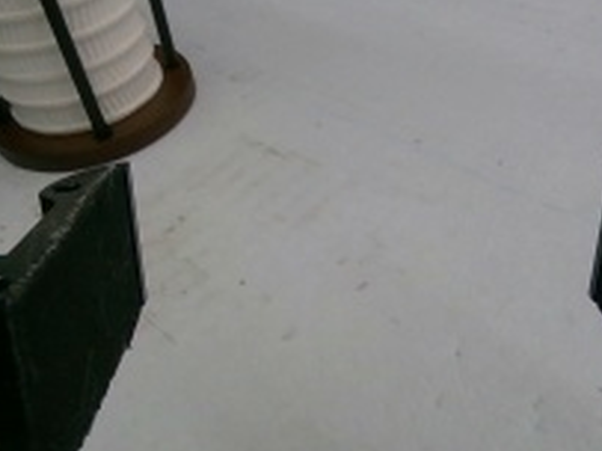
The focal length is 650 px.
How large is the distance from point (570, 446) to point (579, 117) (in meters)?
0.163

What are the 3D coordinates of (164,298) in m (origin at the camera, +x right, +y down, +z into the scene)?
(-0.050, 0.027, 0.238)

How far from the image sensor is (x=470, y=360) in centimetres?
20.0

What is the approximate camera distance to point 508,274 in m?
0.225

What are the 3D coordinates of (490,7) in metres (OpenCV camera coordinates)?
(0.111, -0.127, 0.375)

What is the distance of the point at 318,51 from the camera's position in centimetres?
36.1

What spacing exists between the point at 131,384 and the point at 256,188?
10.2 centimetres

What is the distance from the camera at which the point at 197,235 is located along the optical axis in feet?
0.858

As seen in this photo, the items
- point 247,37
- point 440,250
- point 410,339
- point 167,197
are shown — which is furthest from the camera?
point 247,37

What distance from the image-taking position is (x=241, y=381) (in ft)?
0.678

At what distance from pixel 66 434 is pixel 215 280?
160mm

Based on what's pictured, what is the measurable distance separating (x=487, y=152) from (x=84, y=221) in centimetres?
21.8

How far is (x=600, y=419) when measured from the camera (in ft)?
0.591

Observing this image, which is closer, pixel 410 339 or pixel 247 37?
pixel 410 339

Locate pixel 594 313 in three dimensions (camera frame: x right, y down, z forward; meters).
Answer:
(0.096, 0.029, 0.207)

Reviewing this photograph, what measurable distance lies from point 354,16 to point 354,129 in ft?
0.390

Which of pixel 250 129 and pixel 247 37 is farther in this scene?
pixel 247 37

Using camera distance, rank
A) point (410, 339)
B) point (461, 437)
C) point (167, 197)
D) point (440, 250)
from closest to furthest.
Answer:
1. point (461, 437)
2. point (410, 339)
3. point (440, 250)
4. point (167, 197)

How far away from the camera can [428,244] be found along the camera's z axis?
241mm

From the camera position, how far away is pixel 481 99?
306 mm

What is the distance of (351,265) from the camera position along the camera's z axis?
0.781 ft

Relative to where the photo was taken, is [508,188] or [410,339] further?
[508,188]

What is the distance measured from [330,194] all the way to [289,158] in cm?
3.3
